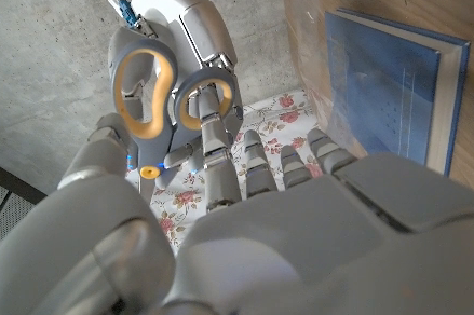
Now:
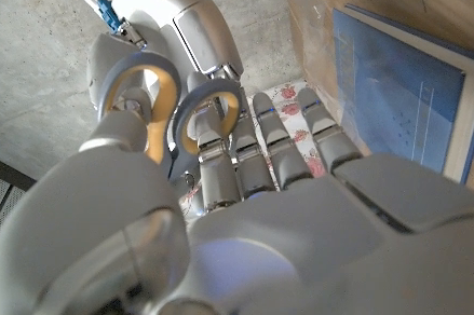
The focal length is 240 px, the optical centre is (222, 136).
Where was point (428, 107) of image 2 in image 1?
[410, 91]
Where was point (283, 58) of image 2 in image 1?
[281, 69]
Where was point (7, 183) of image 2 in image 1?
[5, 190]
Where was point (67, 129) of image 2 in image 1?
[68, 136]
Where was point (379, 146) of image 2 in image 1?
[370, 139]
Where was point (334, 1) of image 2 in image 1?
[326, 6]
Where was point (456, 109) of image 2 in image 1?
[434, 89]
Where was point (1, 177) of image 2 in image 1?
[0, 183]
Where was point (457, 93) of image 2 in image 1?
[434, 73]
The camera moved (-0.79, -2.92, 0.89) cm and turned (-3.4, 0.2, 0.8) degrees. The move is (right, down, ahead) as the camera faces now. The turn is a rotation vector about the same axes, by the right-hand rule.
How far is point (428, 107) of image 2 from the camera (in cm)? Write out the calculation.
Same point in image 1: (410, 91)
Lens distortion: small
With the camera's turn undone = (410, 91) rotated by (3.4, -0.2, -0.8) degrees = (410, 74)
Shift in y = 74 - 107 = -33 px
Pixels from centre = 74 - 136 = -62 px
Depth = (focal length · move down - pixels from centre · move ahead) / shift = (240 · (-2.92) - (-62) · 0.89) / (-33) = (-700.8 - (-55.18)) / (-33) = -645.62 / (-33) = 19.6 cm
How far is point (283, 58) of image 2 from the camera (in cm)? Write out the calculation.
Same point in image 1: (281, 69)
Lens distortion: small, but non-square pixels can throw off triangulation
Depth by eye ≈ 95.1 cm
